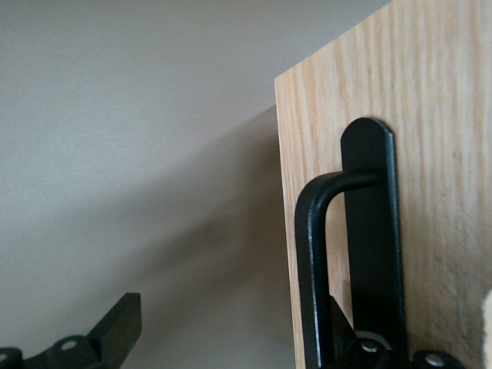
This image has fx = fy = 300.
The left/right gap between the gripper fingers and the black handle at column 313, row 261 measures 3.7 cm right.
